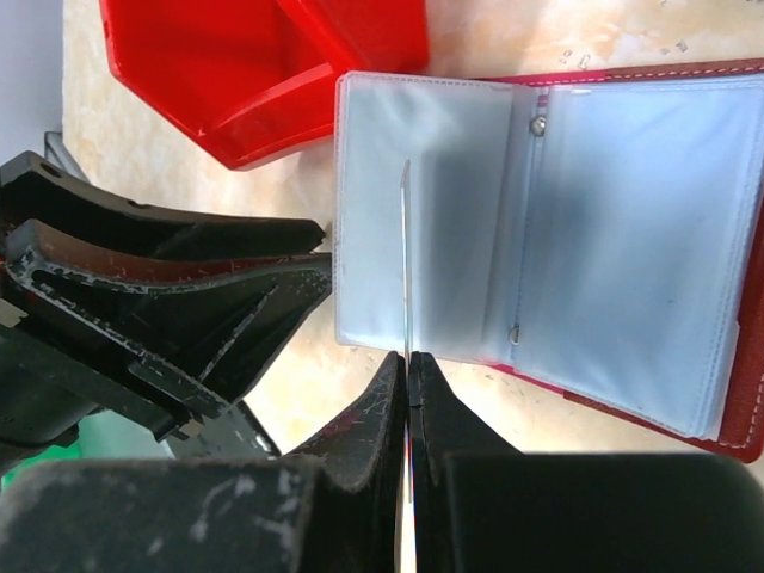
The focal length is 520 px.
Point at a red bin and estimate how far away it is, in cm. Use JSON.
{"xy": [234, 65], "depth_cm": 24.6}
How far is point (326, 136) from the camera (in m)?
0.20
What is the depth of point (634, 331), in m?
0.16
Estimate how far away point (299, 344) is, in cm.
29.0
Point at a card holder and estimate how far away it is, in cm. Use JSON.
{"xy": [589, 184], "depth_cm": 16.4}
